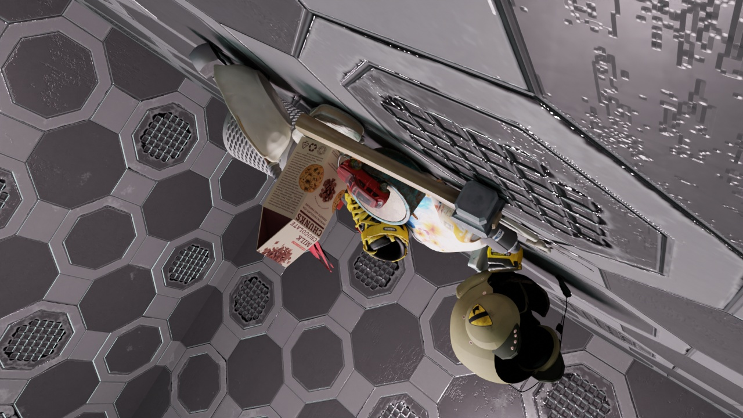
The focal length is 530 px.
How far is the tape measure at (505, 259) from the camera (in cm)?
100.6
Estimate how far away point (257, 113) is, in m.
0.880
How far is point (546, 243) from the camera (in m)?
0.784
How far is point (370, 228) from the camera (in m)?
0.989
